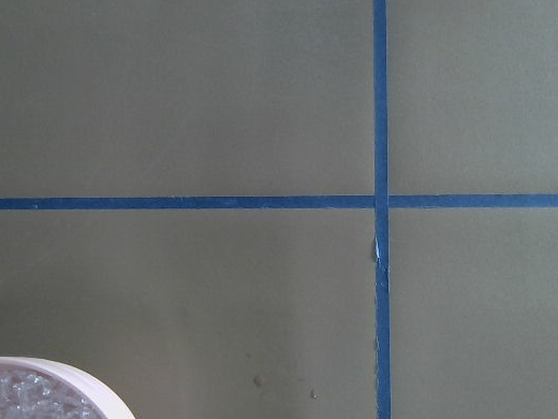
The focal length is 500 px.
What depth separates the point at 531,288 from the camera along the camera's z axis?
1.259 feet

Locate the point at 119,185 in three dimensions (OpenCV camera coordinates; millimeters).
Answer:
(-135, -21, 417)

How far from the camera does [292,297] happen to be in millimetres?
397

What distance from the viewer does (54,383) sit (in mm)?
359

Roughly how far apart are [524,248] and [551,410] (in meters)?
0.122

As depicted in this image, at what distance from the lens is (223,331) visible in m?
0.399

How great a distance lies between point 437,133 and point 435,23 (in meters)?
0.092

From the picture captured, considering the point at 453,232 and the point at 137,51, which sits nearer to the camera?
the point at 453,232

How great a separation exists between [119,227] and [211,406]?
165 millimetres

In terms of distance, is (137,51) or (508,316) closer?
(508,316)

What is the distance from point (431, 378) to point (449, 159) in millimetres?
171

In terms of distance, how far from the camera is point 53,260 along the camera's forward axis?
0.416 meters

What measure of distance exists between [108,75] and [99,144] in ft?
0.199

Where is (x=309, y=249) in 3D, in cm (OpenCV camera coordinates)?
(2.4, 3.2, 40.0)

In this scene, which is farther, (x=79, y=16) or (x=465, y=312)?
(x=79, y=16)

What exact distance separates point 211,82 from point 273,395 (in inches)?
10.29

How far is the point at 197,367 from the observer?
1.305ft

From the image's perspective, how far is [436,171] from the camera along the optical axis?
0.398m

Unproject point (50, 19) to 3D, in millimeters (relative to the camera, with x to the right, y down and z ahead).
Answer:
(-203, -169, 436)

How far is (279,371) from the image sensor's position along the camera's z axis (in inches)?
15.45

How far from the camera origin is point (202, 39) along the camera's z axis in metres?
0.423
